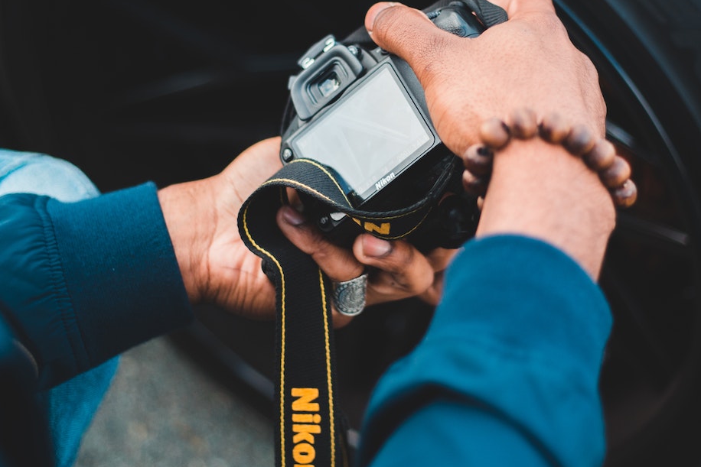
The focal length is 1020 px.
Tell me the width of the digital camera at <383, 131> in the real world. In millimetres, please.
115 millimetres

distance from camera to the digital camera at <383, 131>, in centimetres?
56.7 centimetres

